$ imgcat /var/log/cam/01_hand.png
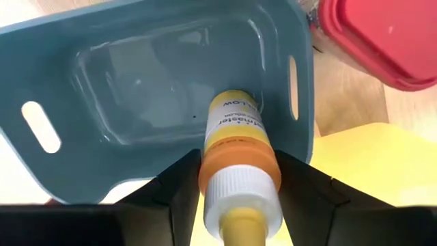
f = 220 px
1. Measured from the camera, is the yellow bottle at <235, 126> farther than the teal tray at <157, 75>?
no
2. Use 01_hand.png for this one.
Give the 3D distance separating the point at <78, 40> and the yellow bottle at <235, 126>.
11.6 cm
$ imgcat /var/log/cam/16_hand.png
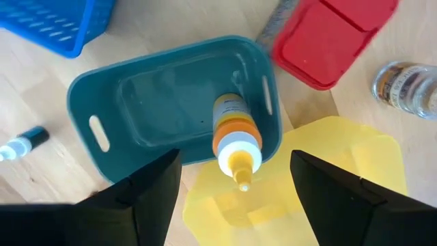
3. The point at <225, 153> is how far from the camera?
13.8 cm
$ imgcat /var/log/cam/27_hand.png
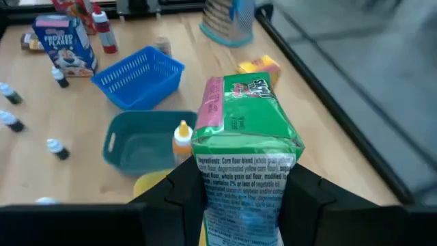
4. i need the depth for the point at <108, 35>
52.8 cm
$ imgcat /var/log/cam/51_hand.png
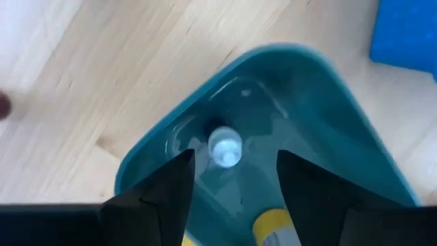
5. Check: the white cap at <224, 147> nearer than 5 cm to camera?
no
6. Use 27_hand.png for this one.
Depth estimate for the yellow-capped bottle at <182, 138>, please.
30.9 cm
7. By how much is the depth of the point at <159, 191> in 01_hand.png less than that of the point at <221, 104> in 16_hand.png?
12.9 cm
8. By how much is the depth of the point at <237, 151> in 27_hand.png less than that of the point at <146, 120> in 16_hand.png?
15.2 cm
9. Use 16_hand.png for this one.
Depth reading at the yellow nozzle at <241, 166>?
12.6 cm
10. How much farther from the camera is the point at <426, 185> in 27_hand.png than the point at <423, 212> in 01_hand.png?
130.8 cm
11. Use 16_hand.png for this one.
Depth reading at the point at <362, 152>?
24.5 cm
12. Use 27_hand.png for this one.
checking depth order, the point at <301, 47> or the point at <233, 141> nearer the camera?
the point at <233, 141>
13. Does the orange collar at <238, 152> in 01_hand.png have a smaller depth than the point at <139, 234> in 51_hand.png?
no
